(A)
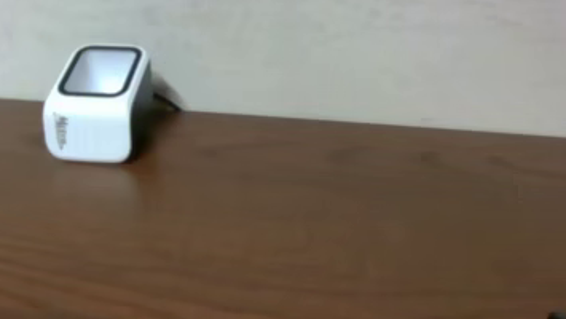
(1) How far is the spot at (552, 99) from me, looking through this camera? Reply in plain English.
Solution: Depth: 56.6 centimeters.
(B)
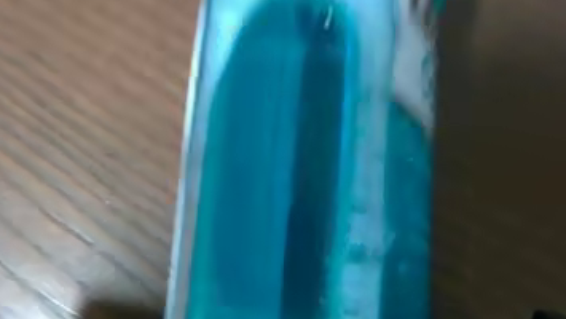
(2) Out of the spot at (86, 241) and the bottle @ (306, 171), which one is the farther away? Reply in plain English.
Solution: Probably the spot at (86, 241).
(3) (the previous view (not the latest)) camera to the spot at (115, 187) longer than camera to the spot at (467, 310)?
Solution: yes
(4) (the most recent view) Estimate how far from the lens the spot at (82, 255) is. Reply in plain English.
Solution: 11.2 centimeters, roughly.
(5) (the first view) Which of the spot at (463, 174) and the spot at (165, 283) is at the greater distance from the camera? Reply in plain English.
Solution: The spot at (463, 174), by depth.
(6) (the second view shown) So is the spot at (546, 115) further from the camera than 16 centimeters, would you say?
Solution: no
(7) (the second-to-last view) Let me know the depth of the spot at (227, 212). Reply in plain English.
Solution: 43.1 centimeters or so.
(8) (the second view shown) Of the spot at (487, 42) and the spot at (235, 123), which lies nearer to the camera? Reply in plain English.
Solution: Going with the spot at (235, 123).
